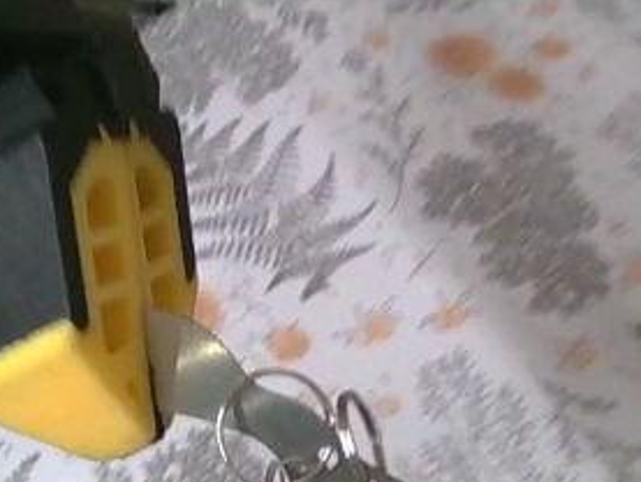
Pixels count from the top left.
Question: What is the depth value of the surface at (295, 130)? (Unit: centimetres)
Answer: Approximately 52.6 centimetres.

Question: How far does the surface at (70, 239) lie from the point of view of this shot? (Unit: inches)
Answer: Looks like 6.3 inches.

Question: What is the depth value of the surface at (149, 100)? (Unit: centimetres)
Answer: I'd estimate 19.0 centimetres.

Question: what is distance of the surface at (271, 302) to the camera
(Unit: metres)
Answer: It's roughly 0.455 metres from the lens.

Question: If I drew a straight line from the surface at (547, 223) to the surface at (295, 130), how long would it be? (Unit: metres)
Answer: About 0.154 metres apart.

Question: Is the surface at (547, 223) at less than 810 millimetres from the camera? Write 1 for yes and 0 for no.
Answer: 1

